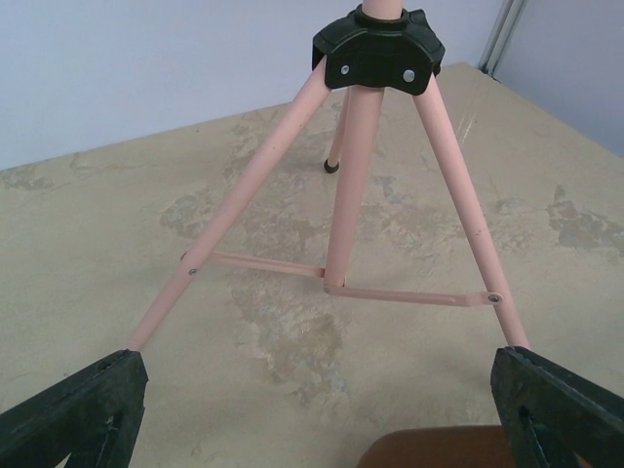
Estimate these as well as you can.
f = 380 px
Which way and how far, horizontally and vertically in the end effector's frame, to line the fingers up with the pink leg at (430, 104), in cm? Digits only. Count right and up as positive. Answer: 5.7, 4.8
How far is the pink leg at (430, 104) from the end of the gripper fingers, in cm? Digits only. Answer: 15.1
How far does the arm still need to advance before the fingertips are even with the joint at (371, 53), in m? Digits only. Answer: 0.127
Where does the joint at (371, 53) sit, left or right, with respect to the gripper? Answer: right
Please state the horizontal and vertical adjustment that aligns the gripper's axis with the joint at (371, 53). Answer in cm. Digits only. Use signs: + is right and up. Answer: 2.5, 7.2
